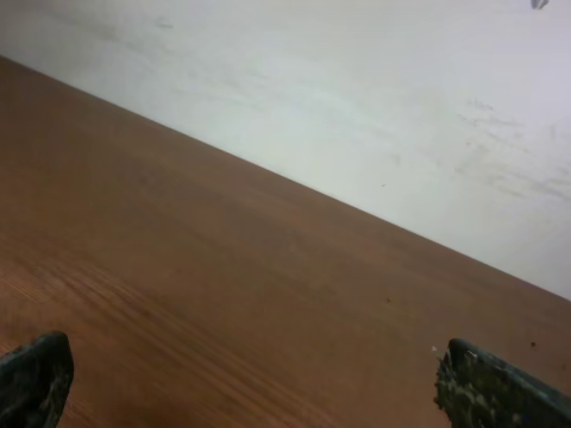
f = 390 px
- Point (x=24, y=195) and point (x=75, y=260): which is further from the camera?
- point (x=24, y=195)
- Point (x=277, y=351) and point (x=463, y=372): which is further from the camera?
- point (x=277, y=351)
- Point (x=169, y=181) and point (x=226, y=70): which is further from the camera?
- point (x=226, y=70)
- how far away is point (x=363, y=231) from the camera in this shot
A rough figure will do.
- ~572 millimeters
